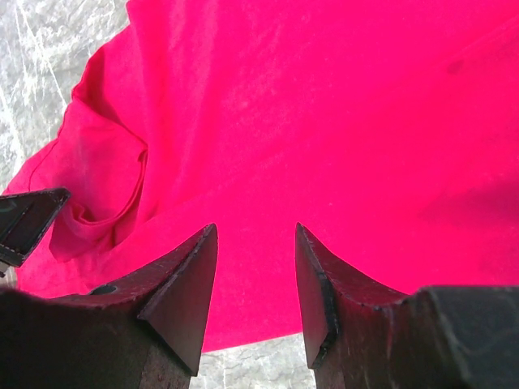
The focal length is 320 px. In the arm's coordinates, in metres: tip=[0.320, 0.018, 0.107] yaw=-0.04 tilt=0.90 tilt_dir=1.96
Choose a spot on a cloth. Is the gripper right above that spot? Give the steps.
Cloth: at (359, 121)
Spot straight below the gripper: (320, 208)
Offset right in the image ≈ 0.027 m
Offset up in the image ≈ 0.061 m
Image right, in the arm's axes = (cos(yaw), sin(yaw)) = (cos(-0.04), sin(-0.04)) = (0.999, -0.040)
Image up, in the arm's axes = (-sin(yaw), cos(yaw)) = (0.040, 0.999)
Move = offset right × image right + offset up × image up = 0.027 × (0.999, -0.040) + 0.061 × (0.040, 0.999) = (0.029, 0.060) m
Goal = tip + move = (0.320, 0.018) + (0.029, 0.060) = (0.349, 0.078) m
Distance to move = √(0.029² + 0.060²) = 0.067 m
Lined up (within 0.02 m)? 0.067 ≥ 0.02, so no
